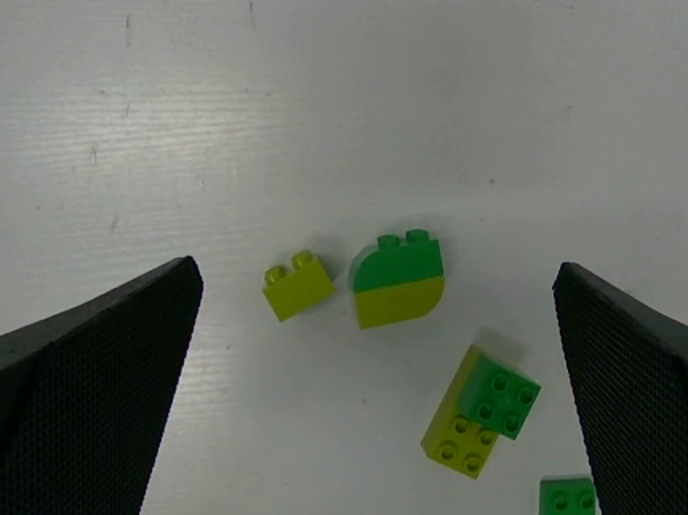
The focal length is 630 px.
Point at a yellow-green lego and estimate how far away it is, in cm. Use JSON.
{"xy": [293, 291], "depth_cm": 31.2}
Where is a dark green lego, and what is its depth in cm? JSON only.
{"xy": [500, 395], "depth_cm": 32.3}
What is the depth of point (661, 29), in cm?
37.7
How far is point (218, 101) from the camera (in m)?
0.33
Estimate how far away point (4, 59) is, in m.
0.32
